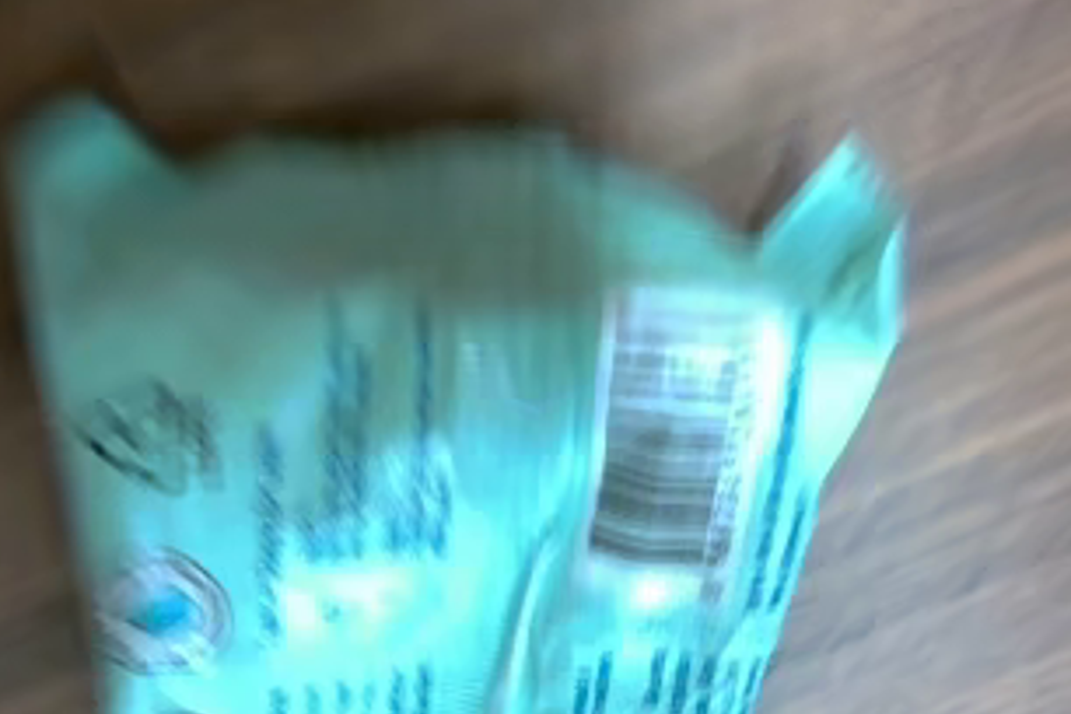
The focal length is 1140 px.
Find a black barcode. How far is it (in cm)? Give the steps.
Location: (673, 421)
Edges: (660, 563), (689, 317)
Span in pixels = √((689 − 660)² + (563 − 317)²) = 248 px
Physical span ≈ 2.3 cm
Distance from the camera = focal length × physical span / span in pixels = 1140 × 2.3 / 248 = 10.6 cm
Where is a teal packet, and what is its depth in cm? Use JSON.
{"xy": [456, 397], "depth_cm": 10.0}
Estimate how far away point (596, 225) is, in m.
0.105
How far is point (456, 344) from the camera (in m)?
0.099
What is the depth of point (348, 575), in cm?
10.6
